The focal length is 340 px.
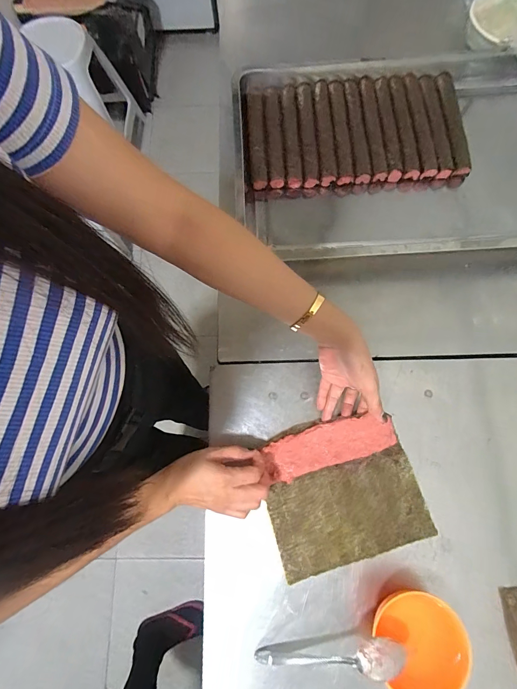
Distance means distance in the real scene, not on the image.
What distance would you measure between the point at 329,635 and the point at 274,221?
0.63m

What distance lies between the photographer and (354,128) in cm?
58.7

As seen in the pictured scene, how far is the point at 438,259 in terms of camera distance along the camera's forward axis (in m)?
0.55

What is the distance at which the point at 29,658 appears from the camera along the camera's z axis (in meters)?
1.09

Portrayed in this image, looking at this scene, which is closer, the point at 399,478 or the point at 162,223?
the point at 162,223

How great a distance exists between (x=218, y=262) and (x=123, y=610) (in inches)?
51.53

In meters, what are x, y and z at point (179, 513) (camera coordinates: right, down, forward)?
(-0.279, 0.598, 1.190)

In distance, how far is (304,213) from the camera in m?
0.62

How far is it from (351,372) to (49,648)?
4.684 ft

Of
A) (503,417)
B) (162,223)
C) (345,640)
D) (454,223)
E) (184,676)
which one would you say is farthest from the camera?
(184,676)

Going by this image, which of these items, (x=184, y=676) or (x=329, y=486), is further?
(x=184, y=676)

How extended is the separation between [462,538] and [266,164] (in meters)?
0.63

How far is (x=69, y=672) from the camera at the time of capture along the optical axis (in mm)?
1077

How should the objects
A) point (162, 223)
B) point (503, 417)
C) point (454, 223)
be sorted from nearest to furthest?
point (162, 223) → point (503, 417) → point (454, 223)

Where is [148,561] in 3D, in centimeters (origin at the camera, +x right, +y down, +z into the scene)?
(-37.4, 74.1, 114.8)

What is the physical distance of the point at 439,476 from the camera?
1.499 ft

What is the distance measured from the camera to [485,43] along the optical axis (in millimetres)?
598

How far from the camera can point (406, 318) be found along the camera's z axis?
517 mm

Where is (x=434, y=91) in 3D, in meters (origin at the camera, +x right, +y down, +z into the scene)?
(0.313, -0.449, 0.595)

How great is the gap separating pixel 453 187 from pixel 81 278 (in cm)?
64.0

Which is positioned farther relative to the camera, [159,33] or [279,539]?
[159,33]

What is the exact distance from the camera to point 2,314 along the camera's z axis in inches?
6.50

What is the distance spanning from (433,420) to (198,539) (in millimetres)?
1009
